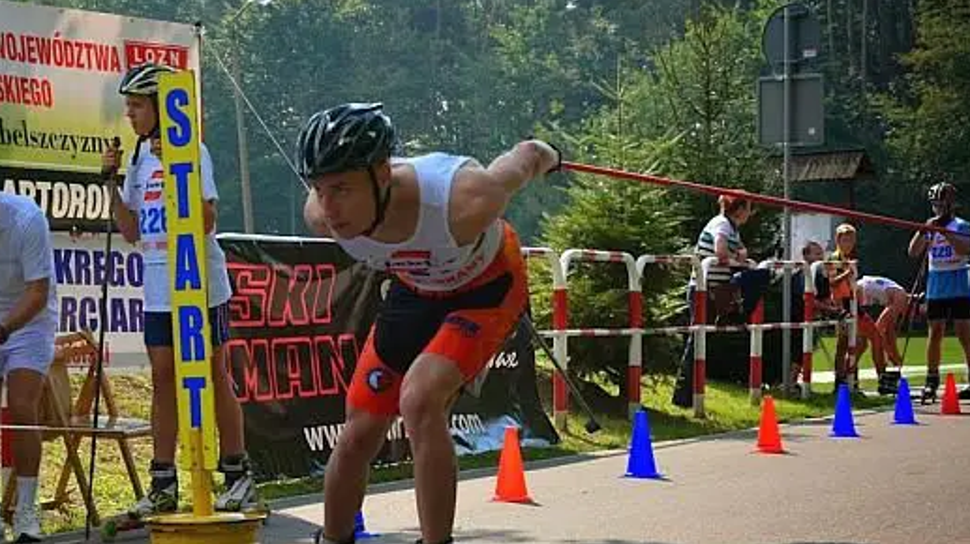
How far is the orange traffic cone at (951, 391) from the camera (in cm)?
1818.8
